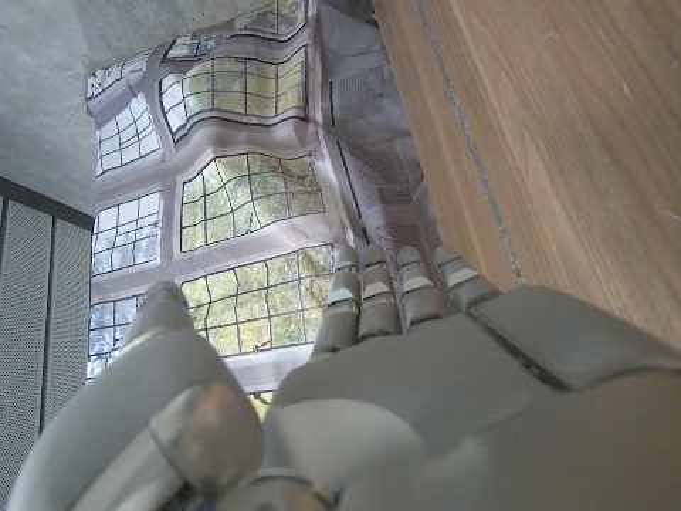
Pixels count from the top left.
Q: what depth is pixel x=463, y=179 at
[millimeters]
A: 446 millimeters
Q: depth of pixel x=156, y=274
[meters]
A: 0.692 meters
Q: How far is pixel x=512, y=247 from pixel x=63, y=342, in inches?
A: 70.0 inches
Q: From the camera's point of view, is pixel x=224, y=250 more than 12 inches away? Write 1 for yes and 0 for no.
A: 1
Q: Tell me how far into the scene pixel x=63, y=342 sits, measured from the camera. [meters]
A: 1.337 meters
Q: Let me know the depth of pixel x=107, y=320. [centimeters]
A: 70.3 centimeters
